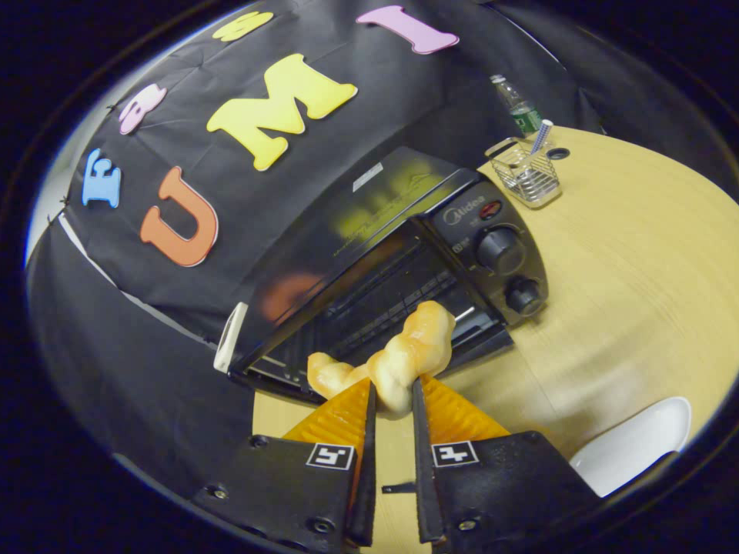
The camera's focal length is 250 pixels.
<question>Find the distance between the spot at (299, 153) and the camera. Roughly is fine.</question>
<answer>54 cm</answer>
<question>What's the distance to the spot at (566, 346) from the camera position? Roughly is fine.</question>
<answer>18 cm</answer>
<question>Which would the camera see as farther away: the spot at (573, 345) or the spot at (563, 260)?</question>
<answer>the spot at (563, 260)</answer>
<question>Which object lies further away from the lens, the spot at (470, 208) or the spot at (303, 290)?</question>
<answer>the spot at (303, 290)</answer>
<question>Estimate how far from the lens the spot at (571, 357) is. Roughly is fine.</question>
<answer>17 cm</answer>
